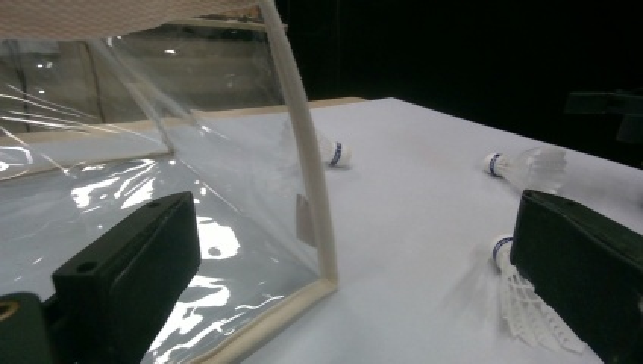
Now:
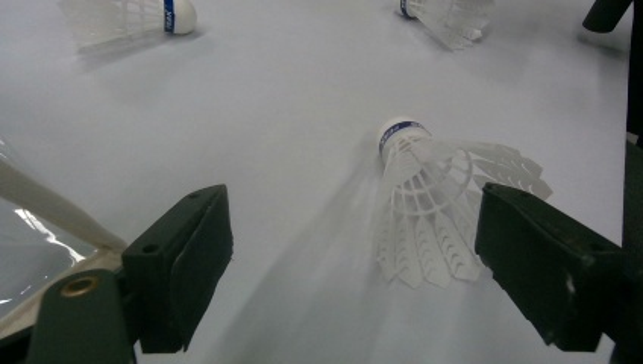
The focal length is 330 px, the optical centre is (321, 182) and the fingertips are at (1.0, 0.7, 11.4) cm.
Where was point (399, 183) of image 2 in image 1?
[510, 278]
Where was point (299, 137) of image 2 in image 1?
[429, 240]
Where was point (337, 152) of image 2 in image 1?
[458, 253]
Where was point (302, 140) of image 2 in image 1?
[432, 242]
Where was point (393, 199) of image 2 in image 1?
[508, 287]
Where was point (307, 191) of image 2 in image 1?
[442, 273]
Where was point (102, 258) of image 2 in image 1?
[324, 283]
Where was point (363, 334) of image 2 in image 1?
out of view
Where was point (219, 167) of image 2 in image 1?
[379, 249]
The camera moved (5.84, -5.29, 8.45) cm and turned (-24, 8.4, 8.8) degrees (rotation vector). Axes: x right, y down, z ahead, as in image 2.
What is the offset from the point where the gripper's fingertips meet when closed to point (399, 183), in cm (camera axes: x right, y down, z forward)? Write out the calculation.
In image 1: (510, 278)
Lens distortion: small
Without the rotation = (510, 278) rotated by (24, -8.4, -8.8) degrees = (449, 112)
Disparity in y = 112 - 183 = -71 px
Pixels from centre = 112 - 182 = -70 px
Depth = (focal length * move down - pixels from centre * move ahead) / disparity = (330 * (-5.29) - (-70) * 8.45) / (-71) = (-1745.7 - (-591.5)) / (-71) = -1154.2 / (-71) = 16.3 cm
Right of the camera = (x - centre x) * depth / focal length = (399 - 321) * 16.3 / 330 = 3.9 cm
Down from the camera = (y - centre y) * depth / focal length = (183 - 182) * 16.3 / 330 = 0.0 cm
Offset = (right, down, depth) - fingertips = (3.9, 0.0, 16.3) - (1.0, 0.7, 11.4) = (2.9, -0.7, 4.9) cm
Between the fingers? no
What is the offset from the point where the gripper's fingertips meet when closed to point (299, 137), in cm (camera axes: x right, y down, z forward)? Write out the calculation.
In image 1: (429, 240)
Lens distortion: small
Without the rotation = (429, 240) rotated by (24, -8.4, -8.8) degrees = (376, 87)
Disparity in x = 376 - 299 = 77 px
Pixels from centre = 376 - 321 = 55 px
Depth = (focal length * move right - pixels from centre * move ahead) / disparity = (330 * 5.84 - 55 * 8.45) / 77 = (1927.2 - 464.75) / 77 = 1462.45 / 77 = 19.0 cm
Right of the camera = (x - centre x) * depth / focal length = (299 - 321) * 19.0 / 330 = -1.3 cm
Down from the camera = (y - centre y) * depth / focal length = (137 - 182) * 19.0 / 330 = -2.6 cm
Offset = (right, down, depth) - fingertips = (-1.3, -2.6, 19.0) - (1.0, 0.7, 11.4) = (-2.3, -3.3, 7.6) cm
Between the fingers? no
